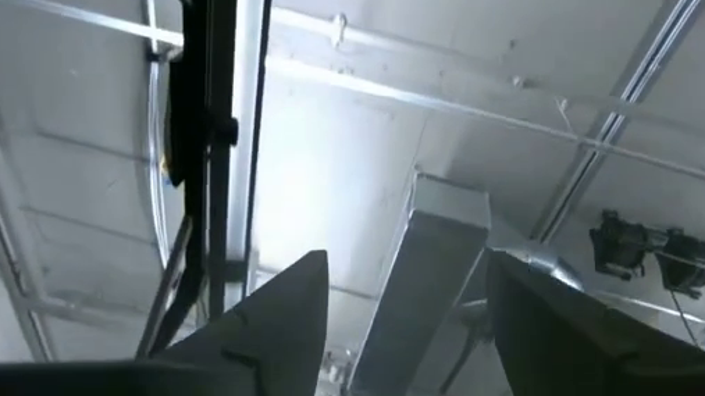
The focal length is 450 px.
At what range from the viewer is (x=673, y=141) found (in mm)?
333

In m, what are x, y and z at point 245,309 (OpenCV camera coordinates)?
(-0.017, 0.018, 0.074)

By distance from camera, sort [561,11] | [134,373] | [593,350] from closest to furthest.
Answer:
1. [134,373]
2. [593,350]
3. [561,11]

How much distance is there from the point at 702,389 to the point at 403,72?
315mm

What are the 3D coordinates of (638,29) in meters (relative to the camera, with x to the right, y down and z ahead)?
(0.198, -0.116, 0.300)

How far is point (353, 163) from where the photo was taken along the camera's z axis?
15.08 inches

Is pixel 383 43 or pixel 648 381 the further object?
pixel 383 43

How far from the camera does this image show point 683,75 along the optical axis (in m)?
0.309

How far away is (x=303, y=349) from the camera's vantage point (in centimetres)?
7.8

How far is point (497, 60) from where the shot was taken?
0.325 m

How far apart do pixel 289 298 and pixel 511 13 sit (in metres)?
0.299

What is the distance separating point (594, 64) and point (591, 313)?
302mm

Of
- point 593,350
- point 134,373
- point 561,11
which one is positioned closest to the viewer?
point 134,373

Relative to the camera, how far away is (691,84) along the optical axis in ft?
1.019

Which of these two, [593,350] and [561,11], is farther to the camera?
[561,11]

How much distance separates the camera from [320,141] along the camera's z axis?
377mm

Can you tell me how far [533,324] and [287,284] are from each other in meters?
0.045

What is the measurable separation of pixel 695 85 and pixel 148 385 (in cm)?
39.1

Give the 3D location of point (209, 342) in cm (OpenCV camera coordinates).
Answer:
(-2.0, 2.0, 6.3)

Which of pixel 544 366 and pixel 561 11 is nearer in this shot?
pixel 544 366

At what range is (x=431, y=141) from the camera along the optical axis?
1.195 ft

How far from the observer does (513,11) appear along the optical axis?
1.008ft

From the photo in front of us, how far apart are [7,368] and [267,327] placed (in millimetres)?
35
